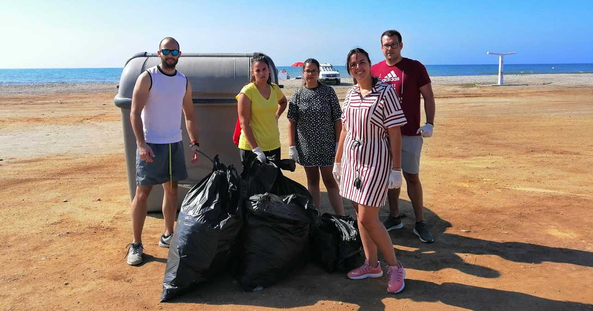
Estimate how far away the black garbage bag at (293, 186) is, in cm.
377.0
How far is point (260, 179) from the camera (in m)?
3.664
